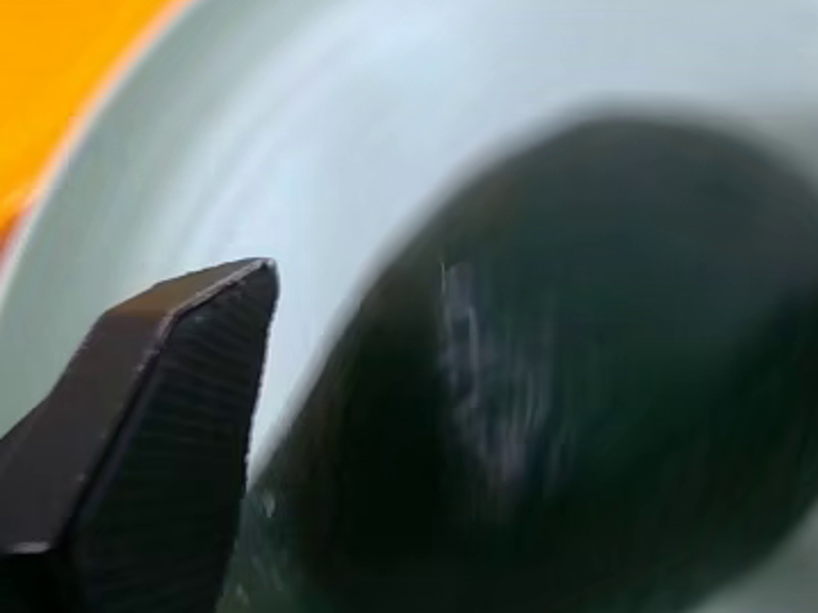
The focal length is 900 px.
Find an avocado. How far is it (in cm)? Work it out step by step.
Pixel: (584, 402)
Edges: (358, 307), (720, 585)
Size in the image = sqrt((720 - 358)**2 + (585 - 307)**2) = 456 px
True size ~ 4.8 cm
Depth = focal length * true size / size in the image = 900 * 4.8 / 456 = 9.5 cm
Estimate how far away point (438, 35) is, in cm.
17.0
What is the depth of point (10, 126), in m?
0.198
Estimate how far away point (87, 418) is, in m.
0.066
